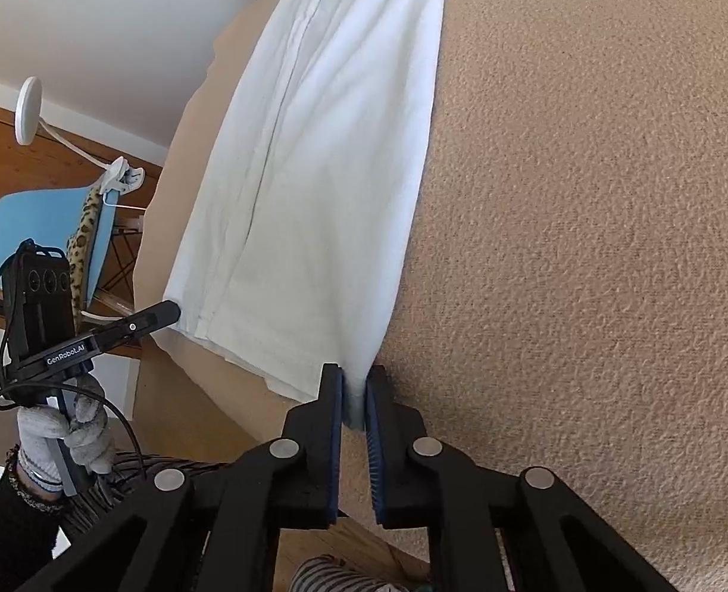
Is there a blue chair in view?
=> yes
